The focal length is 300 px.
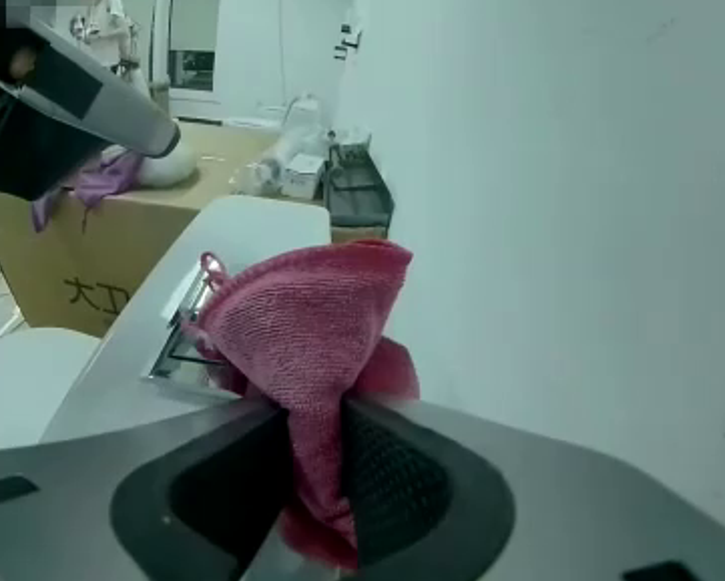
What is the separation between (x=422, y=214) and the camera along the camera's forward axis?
0.320 m

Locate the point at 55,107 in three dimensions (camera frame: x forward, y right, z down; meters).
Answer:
(0.072, -0.127, -0.072)

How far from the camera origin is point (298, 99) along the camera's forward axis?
1.842 meters

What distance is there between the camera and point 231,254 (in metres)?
0.203

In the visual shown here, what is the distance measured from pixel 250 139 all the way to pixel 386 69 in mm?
416

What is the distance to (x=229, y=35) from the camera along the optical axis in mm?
2593

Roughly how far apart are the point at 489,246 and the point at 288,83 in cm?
384.4

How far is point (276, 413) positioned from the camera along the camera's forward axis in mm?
91

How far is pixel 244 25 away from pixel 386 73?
11.684 ft

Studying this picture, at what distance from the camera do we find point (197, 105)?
3029 millimetres

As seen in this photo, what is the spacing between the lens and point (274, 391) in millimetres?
98

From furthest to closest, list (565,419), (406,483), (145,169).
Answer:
(145,169) > (565,419) > (406,483)

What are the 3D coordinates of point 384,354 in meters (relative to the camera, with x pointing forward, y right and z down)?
(0.118, 0.009, 0.025)

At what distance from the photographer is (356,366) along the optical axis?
105mm

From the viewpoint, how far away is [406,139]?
1.292 feet

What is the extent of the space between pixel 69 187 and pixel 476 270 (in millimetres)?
578

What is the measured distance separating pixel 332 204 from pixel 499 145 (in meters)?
0.323

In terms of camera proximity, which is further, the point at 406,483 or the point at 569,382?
the point at 569,382

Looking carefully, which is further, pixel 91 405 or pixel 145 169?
pixel 145 169

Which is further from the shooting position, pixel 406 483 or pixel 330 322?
pixel 330 322

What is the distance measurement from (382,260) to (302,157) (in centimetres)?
51.0

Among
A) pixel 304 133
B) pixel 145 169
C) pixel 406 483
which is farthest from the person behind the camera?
pixel 304 133

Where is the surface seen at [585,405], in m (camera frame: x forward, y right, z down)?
(0.115, 0.094, 0.050)
